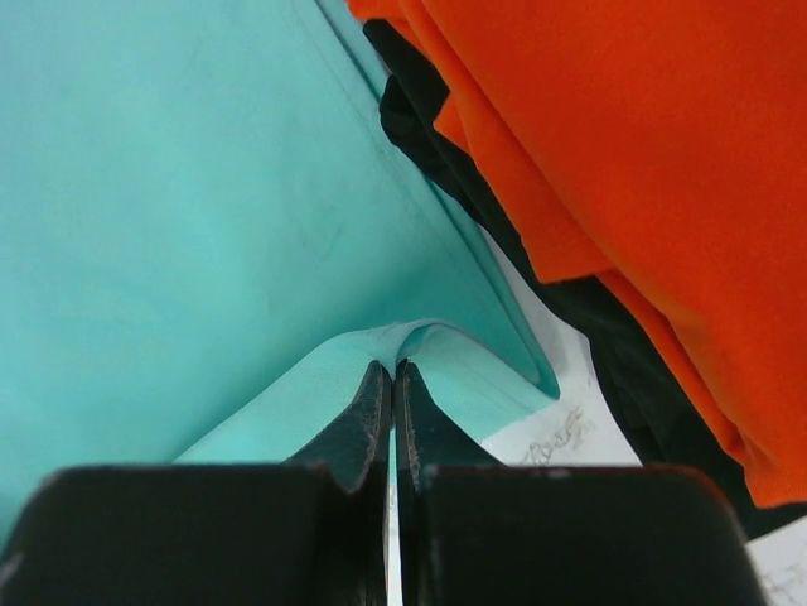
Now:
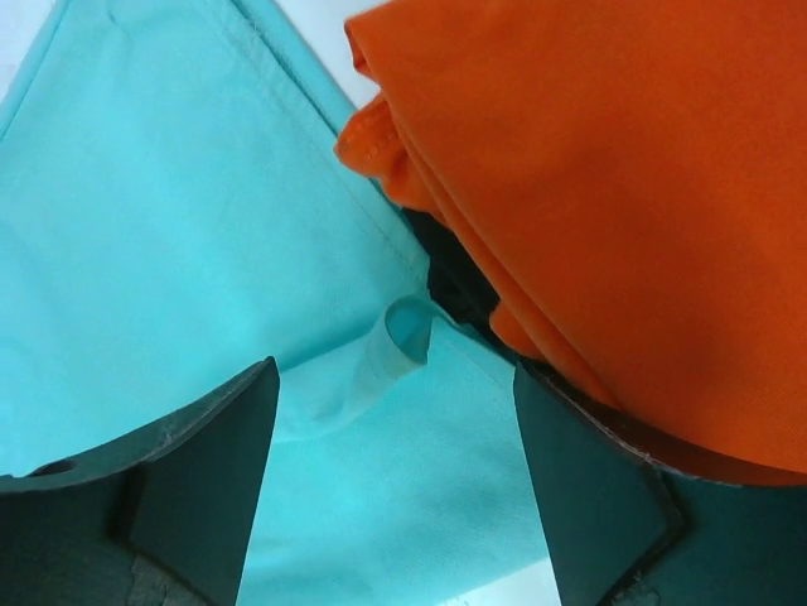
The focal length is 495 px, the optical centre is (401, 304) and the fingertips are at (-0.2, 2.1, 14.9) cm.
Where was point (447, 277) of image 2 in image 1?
[400, 95]
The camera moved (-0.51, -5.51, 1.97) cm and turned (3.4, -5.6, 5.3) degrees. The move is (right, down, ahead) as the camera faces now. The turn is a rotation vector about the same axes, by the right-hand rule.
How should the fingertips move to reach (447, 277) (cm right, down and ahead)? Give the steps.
Match in image 1: (400, 95)
Lens distortion: small
Without the rotation = (400, 95) rotated by (-3.4, 5.6, -5.3) degrees = (430, 127)
Shift in y = 127 - 277 = -150 px
Pixels from centre = 127 - 304 = -177 px
Depth = (focal length * move down - pixels from centre * move ahead) / shift = (495 * (-5.51) - (-177) * 1.97) / (-150) = (-2727.45 - (-348.69)) / (-150) = -2378.76 / (-150) = 15.9 cm
Right of the camera = (x - centre x) * depth / focal length = (447 - 401) * 15.9 / 495 = 1.5 cm
Down from the camera = (y - centre y) * depth / focal length = (277 - 304) * 15.9 / 495 = -0.9 cm
Offset = (right, down, depth) - fingertips = (1.5, -0.9, 15.9) - (-0.2, 2.1, 14.9) = (1.7, -3.0, 1.0) cm
Would the fingertips close on that exact spot? no
